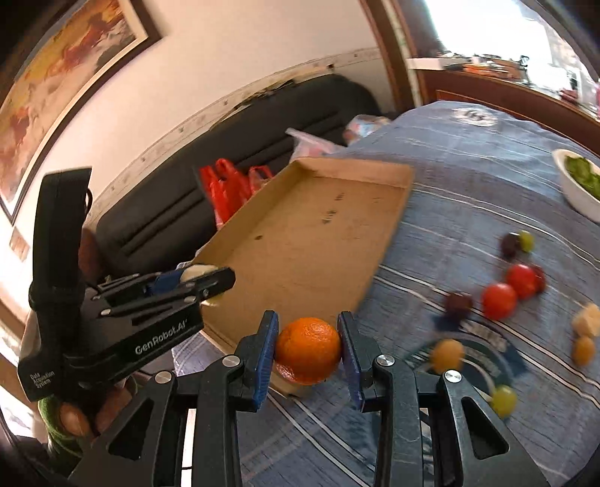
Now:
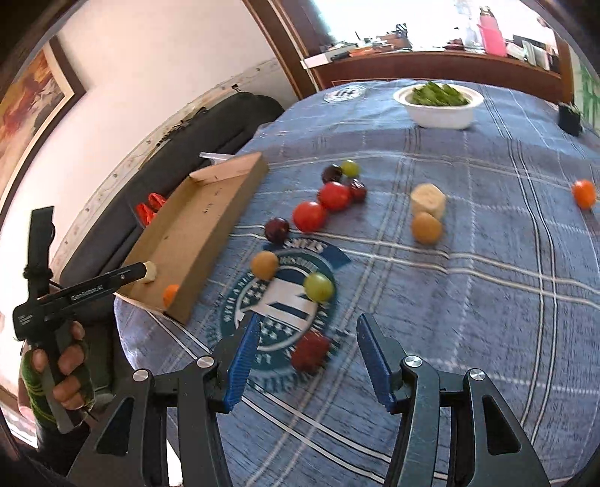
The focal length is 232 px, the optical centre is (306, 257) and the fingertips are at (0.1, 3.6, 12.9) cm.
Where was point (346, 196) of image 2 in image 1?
[534, 286]
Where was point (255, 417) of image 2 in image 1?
out of view
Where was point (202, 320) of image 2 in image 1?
[336, 402]
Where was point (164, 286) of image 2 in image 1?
[259, 313]
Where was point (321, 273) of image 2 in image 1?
[507, 384]
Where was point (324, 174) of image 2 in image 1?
[503, 240]
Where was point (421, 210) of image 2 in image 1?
[587, 334]
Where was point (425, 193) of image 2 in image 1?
[593, 314]
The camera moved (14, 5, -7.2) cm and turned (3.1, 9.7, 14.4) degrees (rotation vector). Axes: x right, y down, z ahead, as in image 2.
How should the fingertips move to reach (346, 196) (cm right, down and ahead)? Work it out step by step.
Match in image 1: (534, 286)
Lens distortion: too large to triangulate
Depth by eye ≈ 23.4 cm
Right of the camera ≈ 4.2 cm
Down from the camera ≈ -6.4 cm
From the fingertips = (right, down, depth) - fingertips = (4.2, -6.4, 23.4) - (0.1, 3.6, 12.9) = (4.1, -10.0, 10.5) cm
Between the fingers? no
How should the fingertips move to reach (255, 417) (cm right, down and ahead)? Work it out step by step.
Match in image 1: out of view, so can't triangulate
Depth by eye ≈ 14.4 cm
Right of the camera ≈ -3.9 cm
Down from the camera ≈ 12.4 cm
From the fingertips = (right, down, depth) - fingertips = (-3.9, 12.4, 14.4) - (0.1, 3.6, 12.9) = (-4.0, 8.8, 1.5) cm
Between the fingers? no
